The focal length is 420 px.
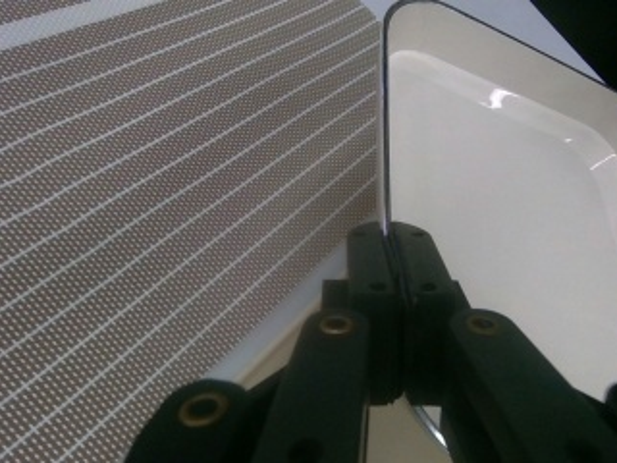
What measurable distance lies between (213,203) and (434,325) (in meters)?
0.134

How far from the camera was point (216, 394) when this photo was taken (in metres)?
0.061

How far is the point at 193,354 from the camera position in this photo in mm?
165

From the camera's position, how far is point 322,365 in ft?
0.207

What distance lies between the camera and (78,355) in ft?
0.498

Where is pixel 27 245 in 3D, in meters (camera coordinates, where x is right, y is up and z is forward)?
(-0.100, -0.005, 0.159)

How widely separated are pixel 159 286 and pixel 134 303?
11mm

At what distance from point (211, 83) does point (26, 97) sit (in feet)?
0.249

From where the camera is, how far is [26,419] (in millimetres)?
141

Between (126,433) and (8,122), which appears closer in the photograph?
(126,433)

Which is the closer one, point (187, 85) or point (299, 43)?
point (187, 85)

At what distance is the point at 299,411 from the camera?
5.4cm

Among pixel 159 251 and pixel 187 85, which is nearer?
pixel 159 251

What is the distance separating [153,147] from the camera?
18.9 cm

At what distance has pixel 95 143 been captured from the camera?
181 mm

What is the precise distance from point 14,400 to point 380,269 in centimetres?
13.0

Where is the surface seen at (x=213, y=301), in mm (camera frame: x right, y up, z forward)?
(-38, -29, 174)
